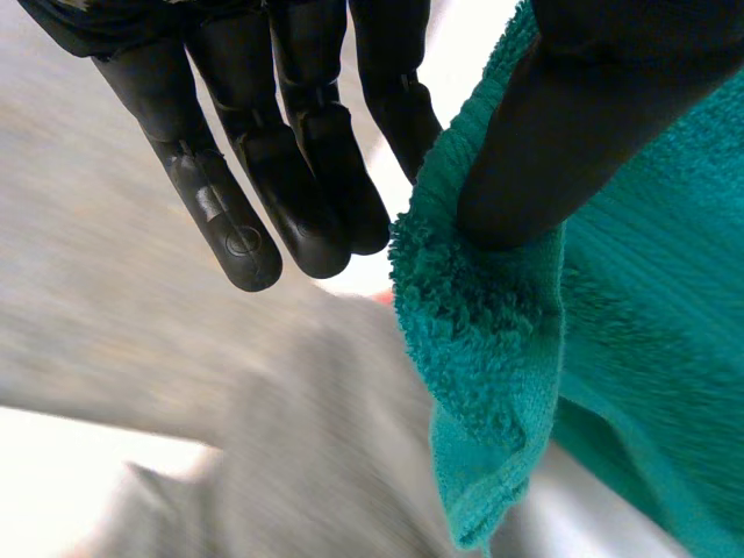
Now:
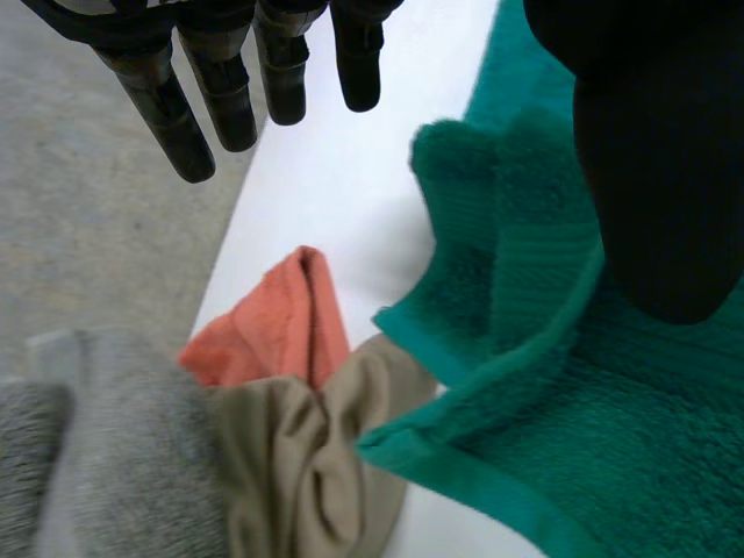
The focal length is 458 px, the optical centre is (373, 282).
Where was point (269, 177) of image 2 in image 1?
[378, 164]
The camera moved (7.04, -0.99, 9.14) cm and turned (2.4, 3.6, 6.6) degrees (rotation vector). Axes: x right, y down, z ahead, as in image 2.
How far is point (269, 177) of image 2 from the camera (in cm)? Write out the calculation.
In image 1: (378, 164)
Lens distortion: small
With the camera's turn undone = (378, 164) rotated by (-2.4, -3.6, -6.6) degrees = (337, 186)
Disparity in x = 337 - 269 = 68 px
Pixels from centre = 337 - 373 = -36 px
Depth = (focal length × move right - pixels from centre × move ahead) / disparity = (458 × 7.04 - (-36) × 9.14) / 68 = (3224.32 - (-329.04)) / 68 = 3553.36 / 68 = 52.3 cm
